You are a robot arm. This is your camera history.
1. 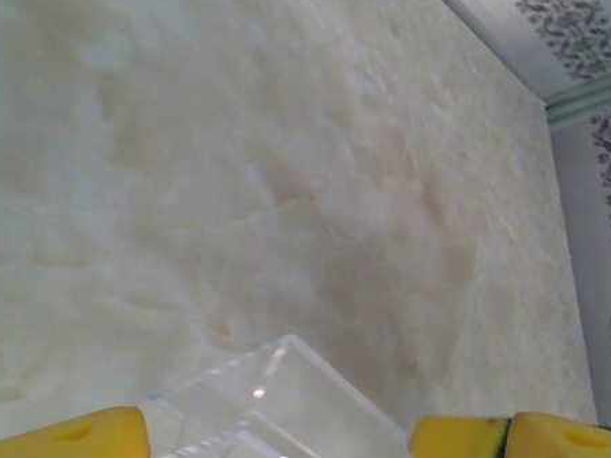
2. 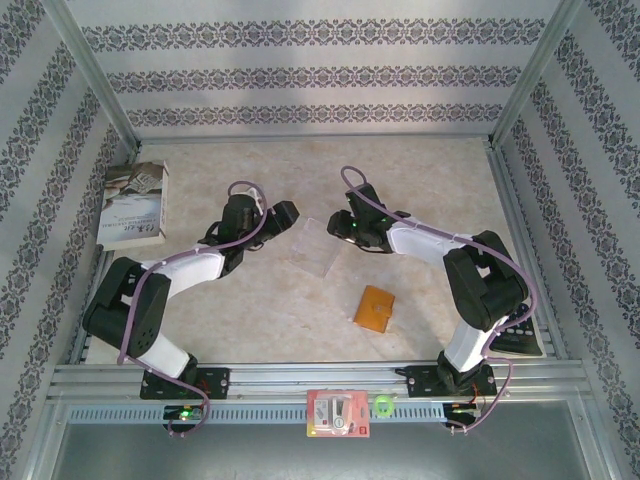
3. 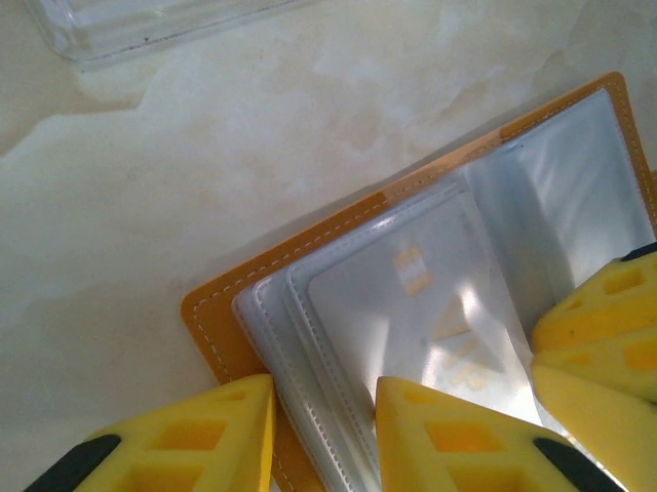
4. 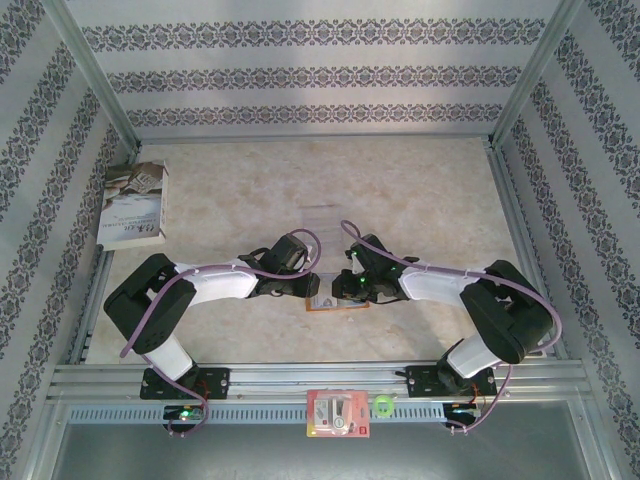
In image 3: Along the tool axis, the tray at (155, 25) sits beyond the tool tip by 28 millimetres.
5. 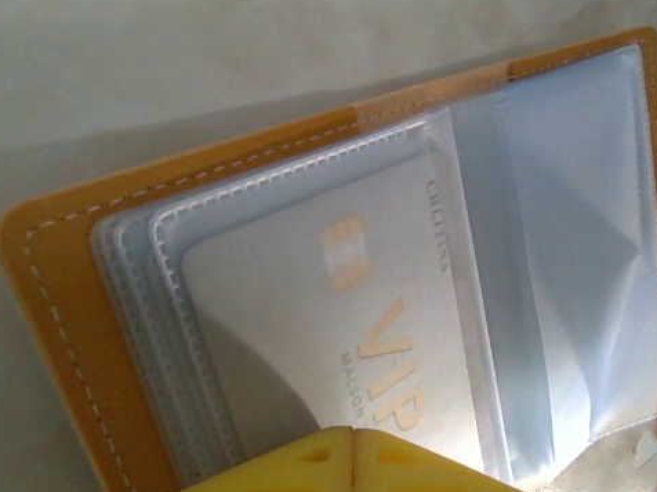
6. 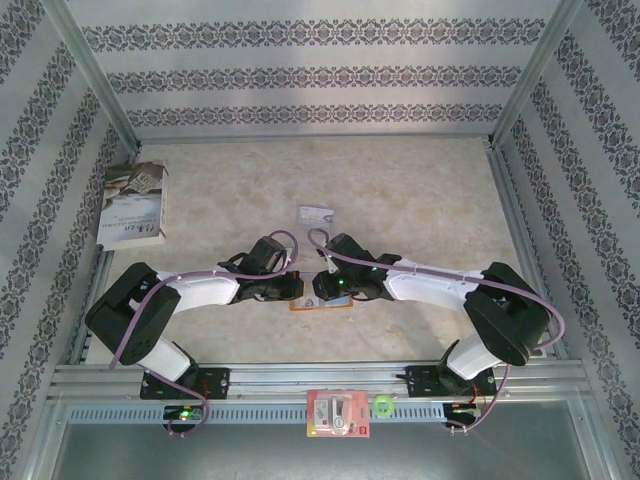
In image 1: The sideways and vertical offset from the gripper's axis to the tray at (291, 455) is 16 millimetres left and 126 millimetres down.
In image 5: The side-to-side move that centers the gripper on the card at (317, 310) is 6 millimetres left.
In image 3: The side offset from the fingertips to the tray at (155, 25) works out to 36 millimetres left.
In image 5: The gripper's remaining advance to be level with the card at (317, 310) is 6 millimetres.
